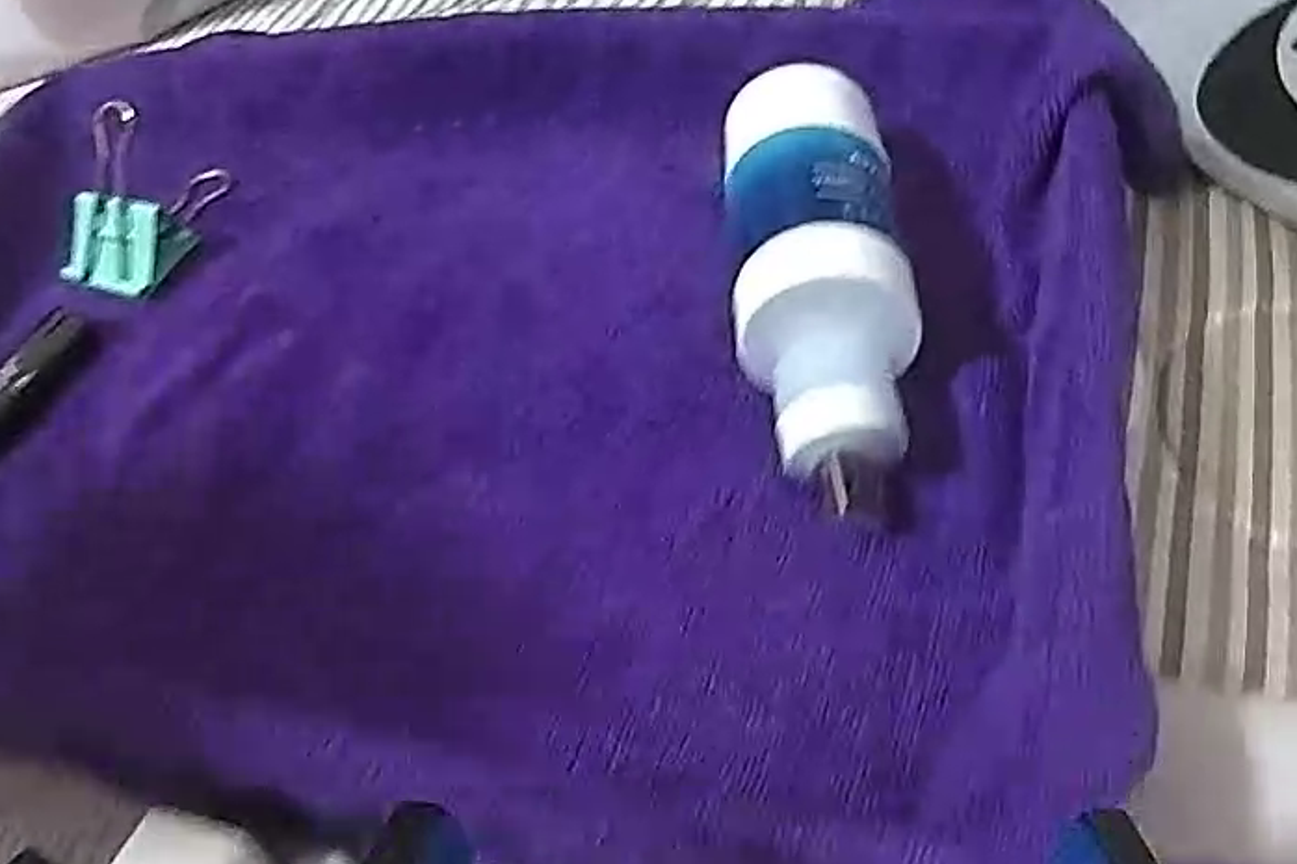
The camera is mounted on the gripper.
<question>Which direction, right or left, should a viewer glance to move from the white-and-blue bottle at (820, 257) over to the mint binder clip in this picture?</question>
<answer>Left.</answer>
<question>Suppose a bug flipped the camera feed horizontally. Would the white-and-blue bottle at (820, 257) then show up to the right or left of the mint binder clip?</question>
<answer>Left.</answer>
